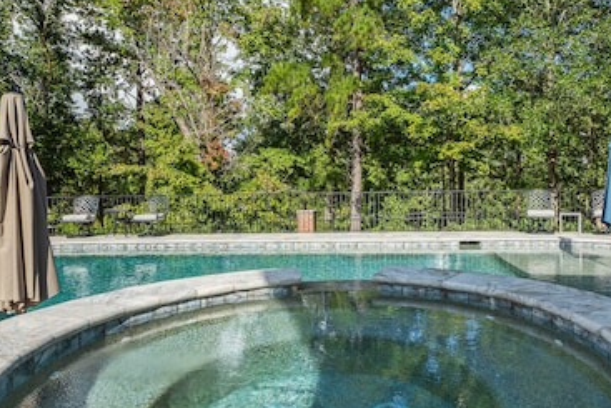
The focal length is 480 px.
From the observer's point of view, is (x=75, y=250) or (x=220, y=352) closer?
(x=220, y=352)

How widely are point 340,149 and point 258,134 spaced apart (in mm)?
2542

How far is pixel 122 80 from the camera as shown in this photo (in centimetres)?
1699

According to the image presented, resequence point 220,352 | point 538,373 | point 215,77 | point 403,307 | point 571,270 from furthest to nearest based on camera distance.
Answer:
point 215,77
point 571,270
point 403,307
point 220,352
point 538,373

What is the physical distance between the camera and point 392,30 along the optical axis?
13176 mm

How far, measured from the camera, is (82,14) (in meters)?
16.1

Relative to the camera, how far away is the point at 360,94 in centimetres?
1270

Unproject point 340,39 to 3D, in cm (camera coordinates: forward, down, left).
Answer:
(1217, -428, -95)

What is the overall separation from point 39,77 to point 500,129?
45.2 ft

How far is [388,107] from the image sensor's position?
1227 centimetres

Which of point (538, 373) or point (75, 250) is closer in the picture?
point (538, 373)

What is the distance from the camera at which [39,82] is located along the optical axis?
15.6 metres

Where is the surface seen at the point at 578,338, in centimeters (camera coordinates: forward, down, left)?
(398, 117, -238)

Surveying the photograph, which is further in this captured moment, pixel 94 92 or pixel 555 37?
pixel 94 92

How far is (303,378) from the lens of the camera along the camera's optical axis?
13.0ft

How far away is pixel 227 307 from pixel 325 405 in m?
2.57

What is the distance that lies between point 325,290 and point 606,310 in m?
3.21

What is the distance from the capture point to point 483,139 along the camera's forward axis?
12.2 meters

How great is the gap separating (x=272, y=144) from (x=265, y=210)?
2444 millimetres

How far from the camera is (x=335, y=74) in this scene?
1262 cm

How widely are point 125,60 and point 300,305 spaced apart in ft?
45.7

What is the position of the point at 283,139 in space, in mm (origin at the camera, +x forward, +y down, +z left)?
(14819, -2022, 593)

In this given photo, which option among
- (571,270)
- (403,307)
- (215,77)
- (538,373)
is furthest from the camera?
(215,77)
